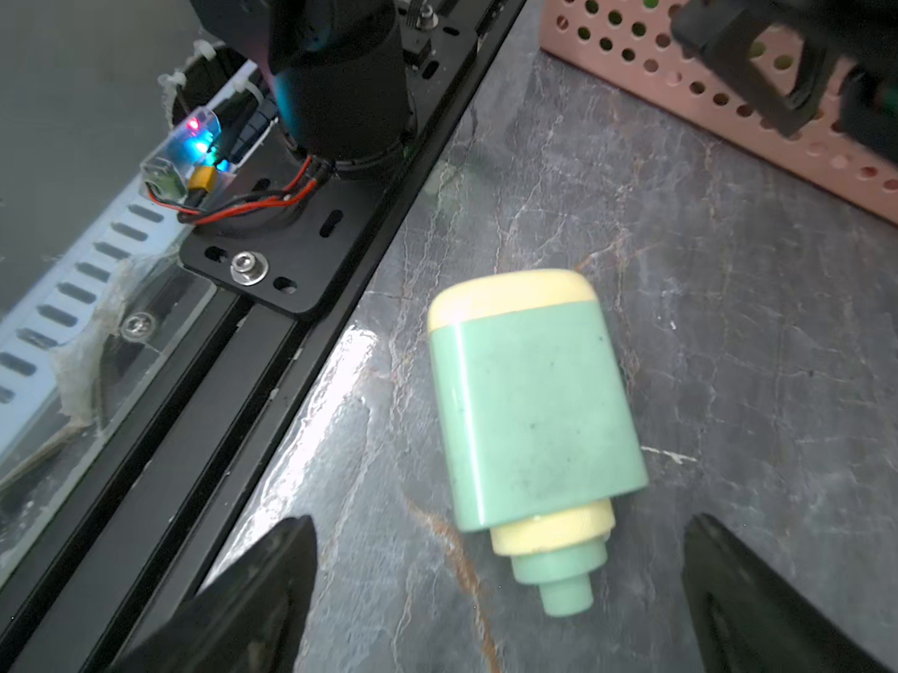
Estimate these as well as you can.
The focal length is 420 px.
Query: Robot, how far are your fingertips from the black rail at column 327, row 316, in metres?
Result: approximately 0.136 meters
